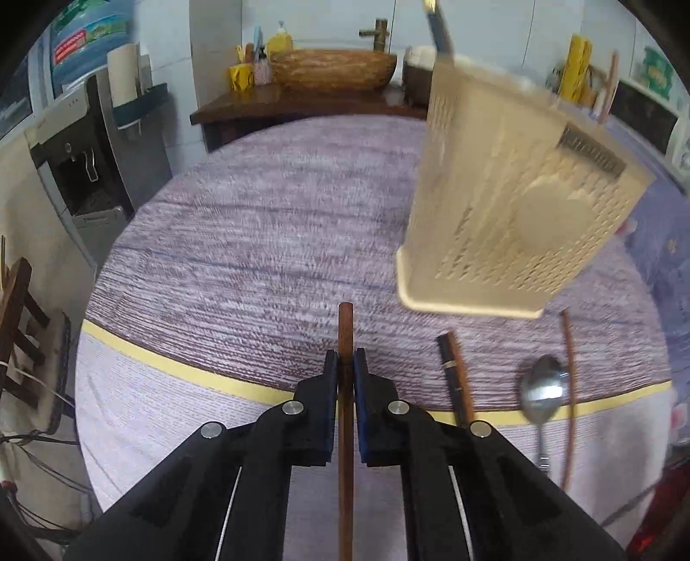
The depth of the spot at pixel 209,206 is 244 mm.
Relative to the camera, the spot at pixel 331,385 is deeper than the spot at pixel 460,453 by 33 mm.
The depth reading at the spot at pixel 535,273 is 144 mm.
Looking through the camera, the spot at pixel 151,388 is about 133 mm away.
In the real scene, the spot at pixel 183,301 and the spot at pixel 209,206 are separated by 120 mm, point to point.
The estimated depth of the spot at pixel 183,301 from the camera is 176 mm.
